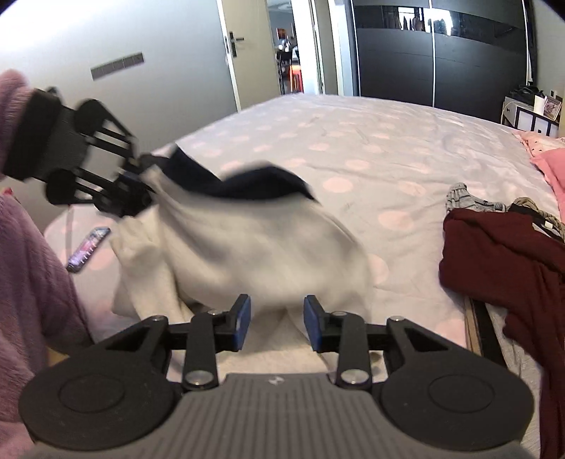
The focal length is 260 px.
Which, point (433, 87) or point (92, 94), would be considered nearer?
point (92, 94)

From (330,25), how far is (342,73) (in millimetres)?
1736

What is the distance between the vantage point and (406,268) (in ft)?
1.229

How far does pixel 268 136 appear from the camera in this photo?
0.925m

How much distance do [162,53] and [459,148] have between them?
75.26 inches

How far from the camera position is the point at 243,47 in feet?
6.172

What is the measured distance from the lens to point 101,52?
1093 millimetres

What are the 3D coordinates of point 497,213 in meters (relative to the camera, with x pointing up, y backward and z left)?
(0.043, -0.336, -0.374)

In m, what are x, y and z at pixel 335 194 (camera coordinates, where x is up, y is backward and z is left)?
(0.096, -0.554, -0.122)

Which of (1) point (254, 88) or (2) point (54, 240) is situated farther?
(1) point (254, 88)

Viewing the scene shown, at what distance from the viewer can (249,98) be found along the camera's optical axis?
2.182 m

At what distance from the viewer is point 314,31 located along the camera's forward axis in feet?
8.971

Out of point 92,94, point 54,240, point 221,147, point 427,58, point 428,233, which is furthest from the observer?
point 427,58

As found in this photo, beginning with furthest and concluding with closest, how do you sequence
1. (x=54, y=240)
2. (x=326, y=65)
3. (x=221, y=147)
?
1. (x=326, y=65)
2. (x=221, y=147)
3. (x=54, y=240)

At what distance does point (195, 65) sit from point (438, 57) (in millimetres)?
1972

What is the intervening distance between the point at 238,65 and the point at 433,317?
2345 mm

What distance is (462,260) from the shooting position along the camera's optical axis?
12.64 inches

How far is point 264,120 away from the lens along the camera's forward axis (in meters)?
1.122

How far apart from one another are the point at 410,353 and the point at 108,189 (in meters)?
0.324

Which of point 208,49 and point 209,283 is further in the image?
point 208,49

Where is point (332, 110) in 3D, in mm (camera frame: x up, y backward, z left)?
(607, -1134, -255)

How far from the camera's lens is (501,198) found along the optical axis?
0.471 meters

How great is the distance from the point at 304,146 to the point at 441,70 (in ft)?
6.053
